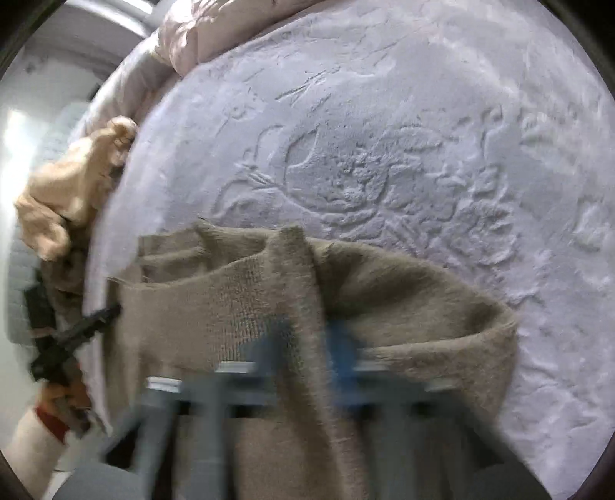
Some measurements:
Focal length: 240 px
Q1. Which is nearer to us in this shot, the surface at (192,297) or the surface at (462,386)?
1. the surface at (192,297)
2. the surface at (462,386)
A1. 2. the surface at (462,386)

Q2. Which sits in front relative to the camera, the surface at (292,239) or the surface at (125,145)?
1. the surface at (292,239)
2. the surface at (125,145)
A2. 1. the surface at (292,239)

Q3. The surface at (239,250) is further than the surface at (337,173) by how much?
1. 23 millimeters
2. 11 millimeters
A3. 1. 23 millimeters

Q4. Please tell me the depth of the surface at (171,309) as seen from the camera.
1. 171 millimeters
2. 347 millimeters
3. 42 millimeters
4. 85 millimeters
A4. 1. 171 millimeters

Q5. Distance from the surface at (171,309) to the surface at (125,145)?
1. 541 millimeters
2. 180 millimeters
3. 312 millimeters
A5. 1. 541 millimeters

